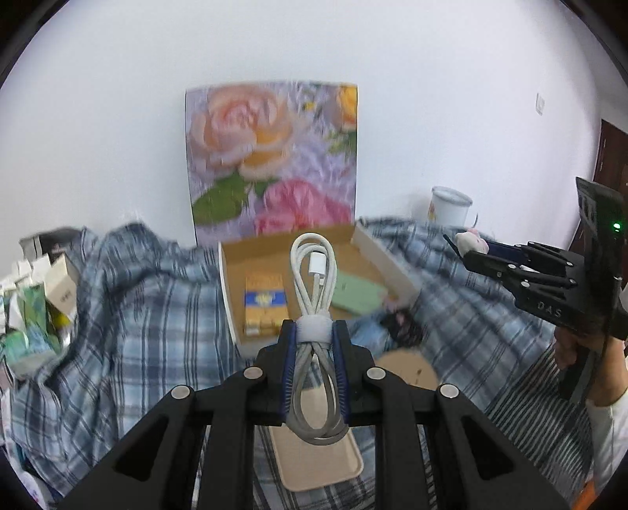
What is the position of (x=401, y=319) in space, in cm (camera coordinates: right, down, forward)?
(10.6, 6.6, 27.3)

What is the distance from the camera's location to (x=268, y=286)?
0.311 meters

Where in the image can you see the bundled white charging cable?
(314, 298)

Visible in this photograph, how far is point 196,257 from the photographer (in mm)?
365

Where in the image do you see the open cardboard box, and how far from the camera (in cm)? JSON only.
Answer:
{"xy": [386, 259], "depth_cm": 35.8}

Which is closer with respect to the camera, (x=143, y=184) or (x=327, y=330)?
(x=327, y=330)

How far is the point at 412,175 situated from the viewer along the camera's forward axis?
530mm

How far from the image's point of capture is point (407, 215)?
598mm

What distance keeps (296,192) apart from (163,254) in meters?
0.253

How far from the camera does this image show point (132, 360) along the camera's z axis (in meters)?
0.210

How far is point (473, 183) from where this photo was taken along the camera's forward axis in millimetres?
609

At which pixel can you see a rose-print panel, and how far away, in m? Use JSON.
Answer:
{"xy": [274, 157], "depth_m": 0.366}

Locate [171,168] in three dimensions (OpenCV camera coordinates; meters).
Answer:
(-0.253, -0.171, 0.349)

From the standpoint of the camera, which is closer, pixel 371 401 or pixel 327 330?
pixel 371 401

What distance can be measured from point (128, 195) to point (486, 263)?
540mm

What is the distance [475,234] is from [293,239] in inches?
10.67

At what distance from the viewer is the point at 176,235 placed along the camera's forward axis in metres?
0.417

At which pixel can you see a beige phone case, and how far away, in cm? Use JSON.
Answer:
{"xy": [318, 459], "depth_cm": 16.0}

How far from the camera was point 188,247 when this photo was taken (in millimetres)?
428

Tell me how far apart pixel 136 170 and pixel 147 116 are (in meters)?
0.100

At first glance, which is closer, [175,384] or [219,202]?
[175,384]

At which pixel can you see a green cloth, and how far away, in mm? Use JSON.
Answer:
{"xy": [355, 294], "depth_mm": 329}

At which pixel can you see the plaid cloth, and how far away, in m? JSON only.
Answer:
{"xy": [137, 333], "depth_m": 0.235}
